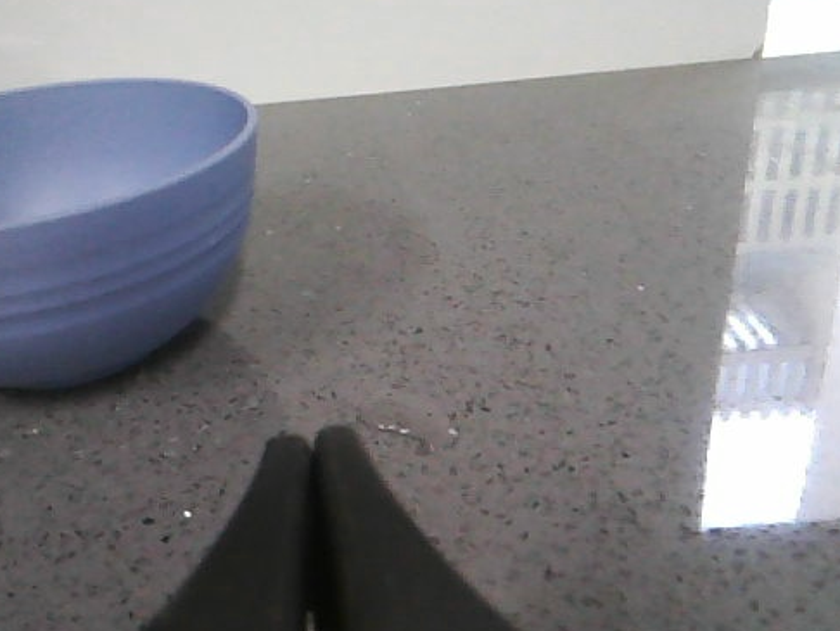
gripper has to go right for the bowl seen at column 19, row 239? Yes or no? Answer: no
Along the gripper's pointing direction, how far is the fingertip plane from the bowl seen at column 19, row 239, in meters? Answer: Something like 0.102 meters.
